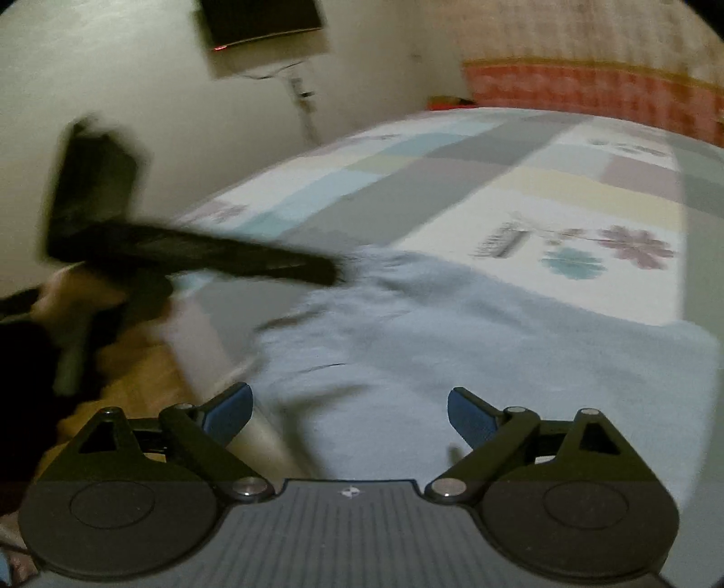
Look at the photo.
### How much more distant than the spot at (400, 396) is the spot at (409, 177)?
A: 28.3 inches
B: 14.9 inches
C: 53.7 inches
B

### How much more distant than the spot at (561, 452) is the spot at (608, 196)?
A: 22.7 inches
B: 7.1 inches
C: 12.7 inches
D: 4.0 inches
C

### How much more distant than the spot at (508, 567) is the spot at (154, 450)?
A: 2.9 inches
B: 1.8 inches
B

### i need the depth for the spot at (228, 34)
A: 27.0 inches
B: 76.9 inches
C: 45.6 inches
C

### Taking depth into account, what's the distance between the spot at (508, 567) and the spot at (400, 396)?
A: 74.1 inches
B: 16.1 inches
C: 34.5 inches
D: 7.5 inches
D

### Give me the direct distance from the spot at (561, 452) to the spot at (228, 34).
A: 74.3 inches
B: 19.2 inches
C: 47.3 inches
D: 30.1 inches
A

